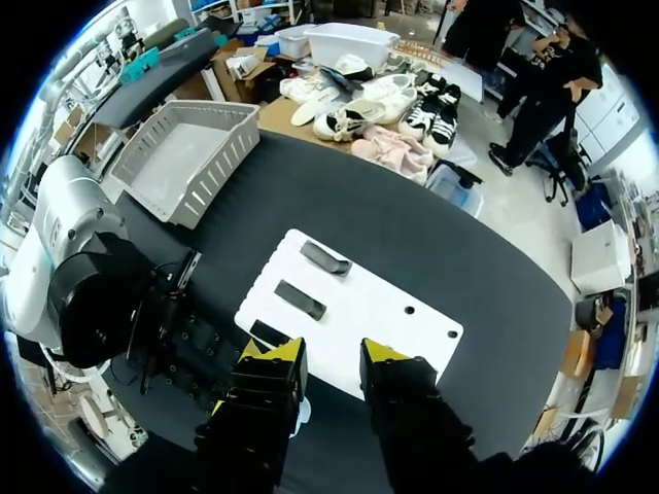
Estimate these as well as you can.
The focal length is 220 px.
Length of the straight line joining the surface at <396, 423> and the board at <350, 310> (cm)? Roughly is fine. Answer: ~23 cm
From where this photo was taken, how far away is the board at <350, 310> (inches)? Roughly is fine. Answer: Somewhere near 11 in.
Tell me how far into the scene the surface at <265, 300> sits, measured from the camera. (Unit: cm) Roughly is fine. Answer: Maybe 28 cm.
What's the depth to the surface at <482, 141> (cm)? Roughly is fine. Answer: 137 cm or so.
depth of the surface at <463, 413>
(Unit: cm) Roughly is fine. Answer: It's roughly 24 cm from the lens.
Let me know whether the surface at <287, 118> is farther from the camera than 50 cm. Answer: Yes.
